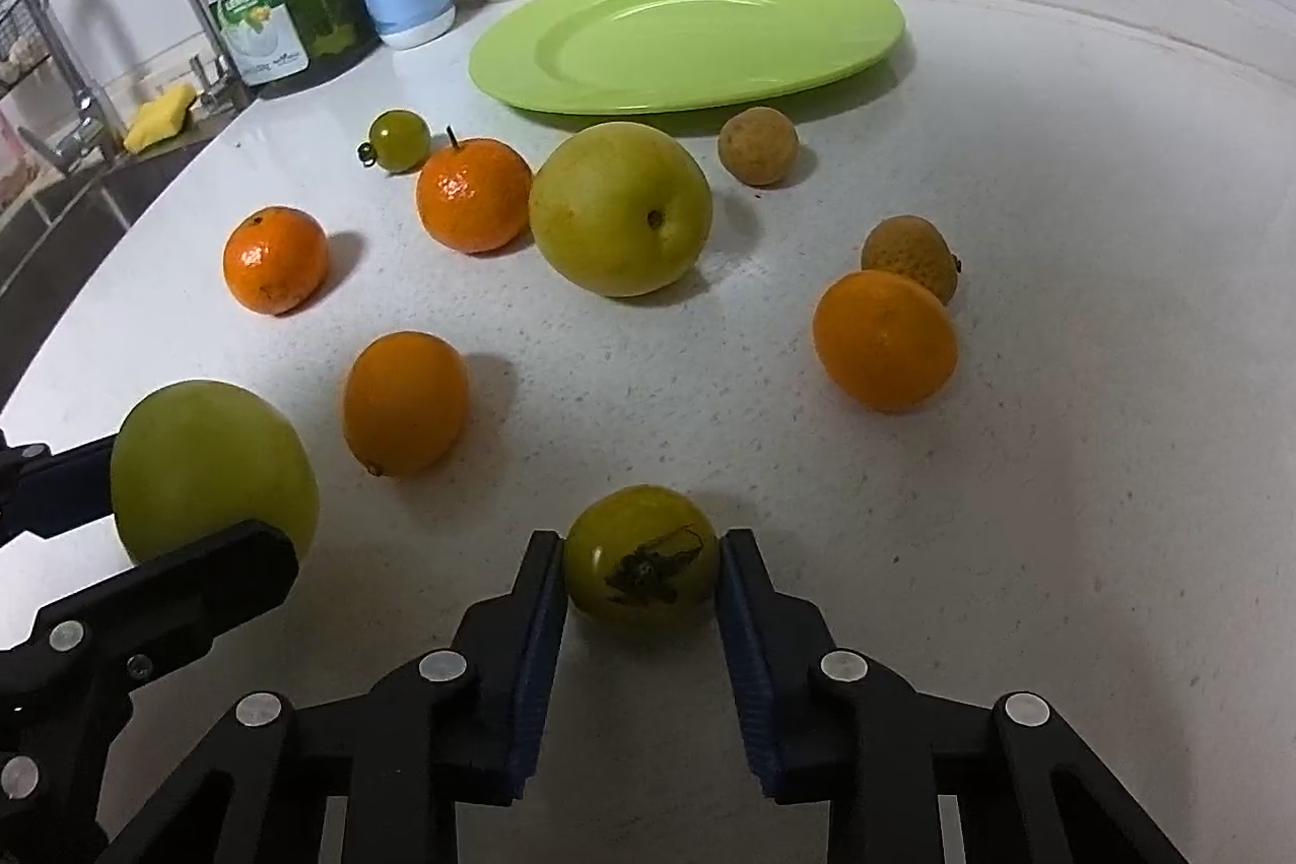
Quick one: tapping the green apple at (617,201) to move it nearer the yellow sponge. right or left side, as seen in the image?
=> Right
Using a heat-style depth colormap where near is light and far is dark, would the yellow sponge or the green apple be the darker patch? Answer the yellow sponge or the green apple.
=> The yellow sponge
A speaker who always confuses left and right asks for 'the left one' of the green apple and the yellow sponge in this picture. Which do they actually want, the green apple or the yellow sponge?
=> The green apple
